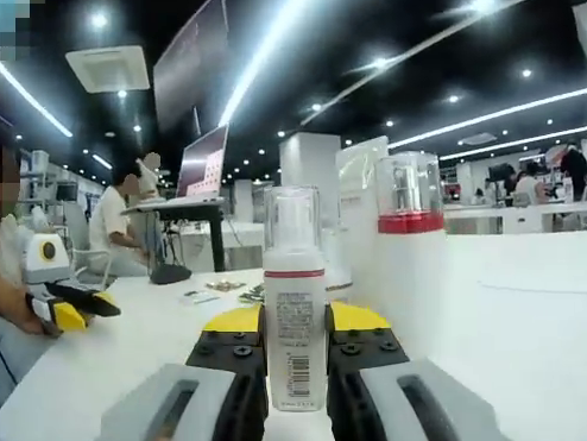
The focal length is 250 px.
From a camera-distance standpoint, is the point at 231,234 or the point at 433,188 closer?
the point at 433,188

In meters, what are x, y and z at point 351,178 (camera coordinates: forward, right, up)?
(0.195, 0.046, 0.033)

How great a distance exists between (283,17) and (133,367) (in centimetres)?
253.1

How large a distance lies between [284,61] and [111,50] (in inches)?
84.40

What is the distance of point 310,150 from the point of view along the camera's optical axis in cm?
499.9

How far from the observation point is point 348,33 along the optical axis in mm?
2168

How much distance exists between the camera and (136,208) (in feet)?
1.824

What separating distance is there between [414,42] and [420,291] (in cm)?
318.8

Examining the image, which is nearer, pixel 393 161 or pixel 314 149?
pixel 393 161

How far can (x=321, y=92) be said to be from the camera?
11.701ft

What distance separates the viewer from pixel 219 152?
2.424 feet

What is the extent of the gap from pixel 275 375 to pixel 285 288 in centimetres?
4.8

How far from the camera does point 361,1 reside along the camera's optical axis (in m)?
1.640

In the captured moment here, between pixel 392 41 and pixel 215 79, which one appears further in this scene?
pixel 392 41

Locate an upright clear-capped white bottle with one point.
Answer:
[294, 309]

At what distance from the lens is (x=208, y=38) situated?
24.00 inches

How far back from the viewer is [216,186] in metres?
0.710

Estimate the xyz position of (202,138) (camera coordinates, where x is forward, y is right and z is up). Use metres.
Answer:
(0.852, -0.338, 0.298)
